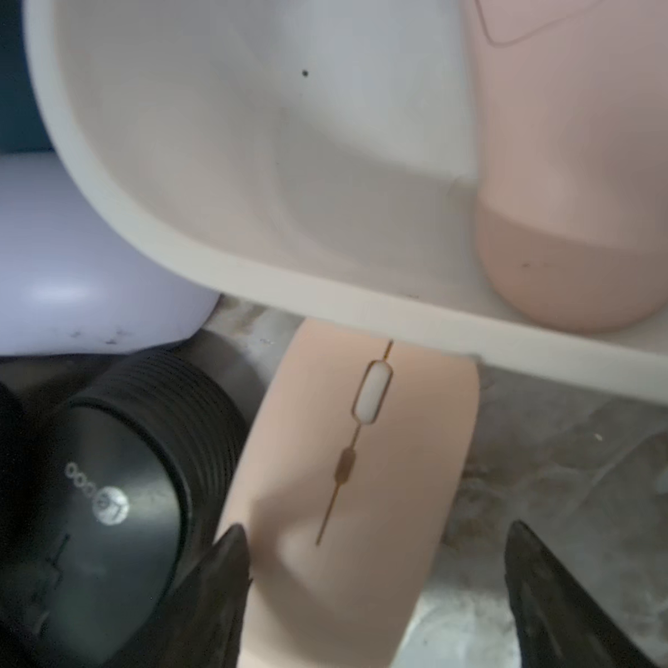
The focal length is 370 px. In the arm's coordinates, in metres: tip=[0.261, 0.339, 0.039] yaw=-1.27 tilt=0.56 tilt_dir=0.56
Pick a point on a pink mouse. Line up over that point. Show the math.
Pink mouse: at (350, 491)
Spot straight below the gripper: (381, 546)
Offset right in the image ≈ -0.007 m
Offset up in the image ≈ 0.015 m
Image right, in the arm's axes = (cos(yaw), sin(yaw)) = (cos(-1.27), sin(-1.27)) = (0.296, -0.955)
Image up, in the arm's axes = (-sin(yaw), cos(yaw)) = (0.955, 0.296)
Move = offset right * image right + offset up * image up = -0.007 * (0.296, -0.955) + 0.015 * (0.955, 0.296) = (0.012, 0.011) m
Target = tip + move = (0.261, 0.339) + (0.012, 0.011) = (0.273, 0.350) m
Length of the move = sqrt(0.012^2 + 0.011^2) = 0.016 m
Lined up before the move (within 0.02 m)? 0.016 < 0.02, so yes
